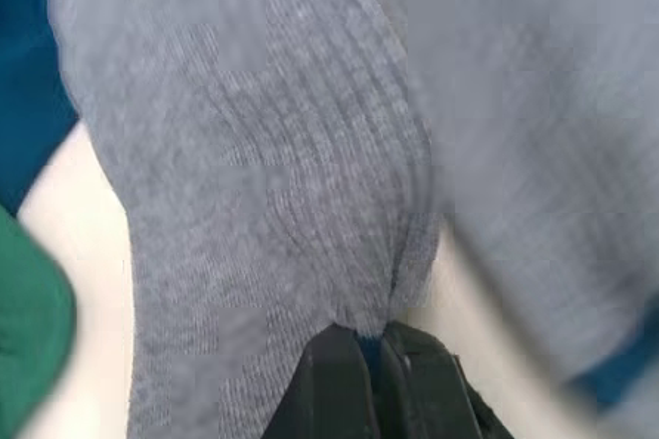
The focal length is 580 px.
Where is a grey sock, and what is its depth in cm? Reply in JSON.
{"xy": [232, 61], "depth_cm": 10.4}
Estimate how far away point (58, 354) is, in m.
0.171
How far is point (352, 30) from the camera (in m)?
0.097
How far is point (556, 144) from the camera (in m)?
0.127
